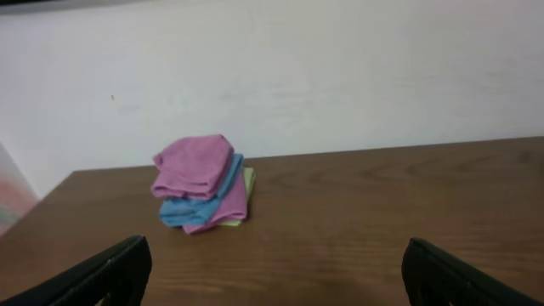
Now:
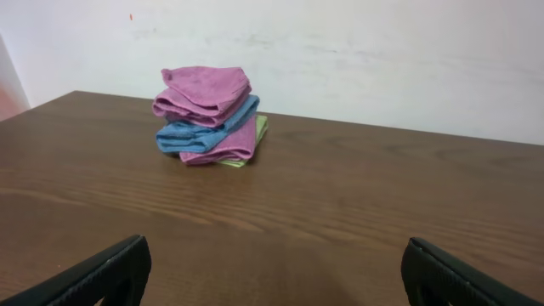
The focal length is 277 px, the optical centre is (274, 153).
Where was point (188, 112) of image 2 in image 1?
[183, 193]
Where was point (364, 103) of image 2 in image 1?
[338, 132]
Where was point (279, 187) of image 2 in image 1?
[274, 239]
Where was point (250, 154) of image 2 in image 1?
[244, 214]
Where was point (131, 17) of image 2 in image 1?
[112, 97]
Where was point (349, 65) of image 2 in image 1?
[318, 102]
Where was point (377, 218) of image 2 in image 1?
[363, 253]
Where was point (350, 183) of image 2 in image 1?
[336, 220]
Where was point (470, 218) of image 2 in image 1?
[443, 235]
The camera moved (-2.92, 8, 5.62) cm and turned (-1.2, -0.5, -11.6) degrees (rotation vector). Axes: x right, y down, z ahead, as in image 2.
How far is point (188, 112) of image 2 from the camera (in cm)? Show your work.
In image 1: (183, 193)
Lens distortion: small
With the camera's turn undone = (183, 193) rotated by (1.2, 0.5, 11.6) degrees = (180, 168)
Parallax in y = 168 − 112 = 56 px
Pixels from centre = 168 − 153 = 15 px
Depth = (focal length × move down − pixels from centre × move ahead) ÷ parallax = (277 × 8 − 15 × 5.62) ÷ 56 = (2216 − 84.3) ÷ 56 = 2131.7 ÷ 56 = 38.1 cm
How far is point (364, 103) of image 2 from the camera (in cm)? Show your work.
In image 1: (338, 132)
Lens distortion: small
With the camera's turn undone = (338, 132) rotated by (1.2, 0.5, 11.6) degrees = (344, 140)
Parallax in y = 140 − 103 = 37 px
Pixels from centre = 140 − 153 = -13 px
Depth = (focal length × move down − pixels from centre × move ahead) ÷ parallax = (277 × 8 − (-13) × 5.62) ÷ 37 = (2216 − (-73.06)) ÷ 37 = 2289.06 ÷ 37 = 61.9 cm
